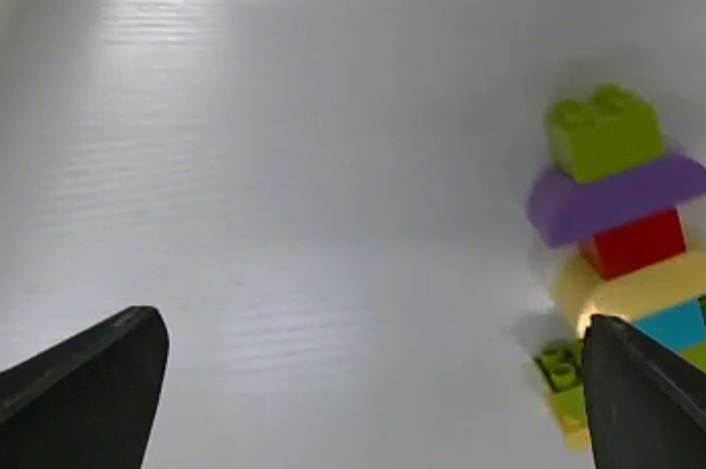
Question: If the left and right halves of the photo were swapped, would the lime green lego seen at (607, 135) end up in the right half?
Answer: no

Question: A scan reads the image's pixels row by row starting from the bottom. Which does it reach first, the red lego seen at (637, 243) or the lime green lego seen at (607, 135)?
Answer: the red lego

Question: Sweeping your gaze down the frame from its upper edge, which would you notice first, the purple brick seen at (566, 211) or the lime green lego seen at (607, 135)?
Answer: the lime green lego

